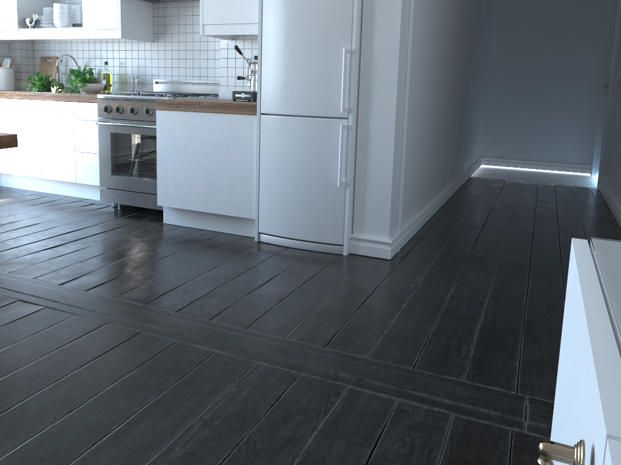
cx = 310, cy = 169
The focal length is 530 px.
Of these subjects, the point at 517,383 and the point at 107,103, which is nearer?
the point at 517,383

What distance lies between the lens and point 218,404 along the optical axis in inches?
64.9

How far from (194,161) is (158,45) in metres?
1.53

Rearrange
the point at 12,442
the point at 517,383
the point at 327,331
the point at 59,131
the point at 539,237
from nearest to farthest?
the point at 12,442
the point at 517,383
the point at 327,331
the point at 539,237
the point at 59,131

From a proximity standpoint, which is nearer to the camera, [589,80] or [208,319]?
[208,319]

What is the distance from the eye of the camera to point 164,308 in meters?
2.35

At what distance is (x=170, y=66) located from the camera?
4.54m

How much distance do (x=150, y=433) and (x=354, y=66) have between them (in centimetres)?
213

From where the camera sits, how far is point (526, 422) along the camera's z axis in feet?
5.26

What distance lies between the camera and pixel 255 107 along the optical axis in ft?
10.8

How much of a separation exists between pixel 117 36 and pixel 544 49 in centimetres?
540

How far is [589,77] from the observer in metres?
6.84

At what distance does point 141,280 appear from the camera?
2.67 m

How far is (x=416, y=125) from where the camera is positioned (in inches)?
139

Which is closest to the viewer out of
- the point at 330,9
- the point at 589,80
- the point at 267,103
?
the point at 330,9

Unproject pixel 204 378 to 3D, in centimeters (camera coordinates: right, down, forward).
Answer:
(-36, 71, 180)

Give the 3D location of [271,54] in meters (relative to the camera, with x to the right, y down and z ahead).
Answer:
(-0.23, -0.69, 3.20)

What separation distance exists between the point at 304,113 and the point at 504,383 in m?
1.84

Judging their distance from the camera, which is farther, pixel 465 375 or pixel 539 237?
pixel 539 237

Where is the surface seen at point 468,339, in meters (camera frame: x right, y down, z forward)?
(0.63, 0.69, 2.14)

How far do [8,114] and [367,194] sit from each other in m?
3.41

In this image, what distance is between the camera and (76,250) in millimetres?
3120

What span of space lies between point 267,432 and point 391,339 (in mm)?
742
